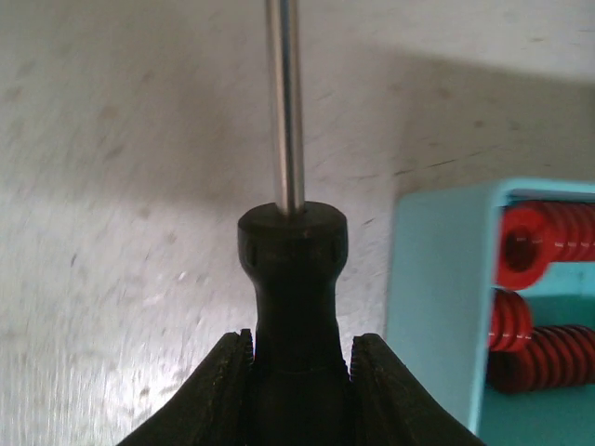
| the black handle @ (292, 280) camera depth | 7.7 centimeters |
| the point at (495, 198) camera depth | 10.6 centimeters |
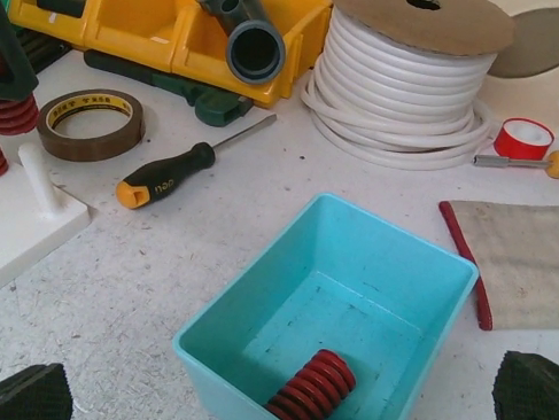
| the teal bin @ (250, 298) camera depth | 26.0 centimeters |
| the point at (61, 47) camera depth | 54.2 centimeters |
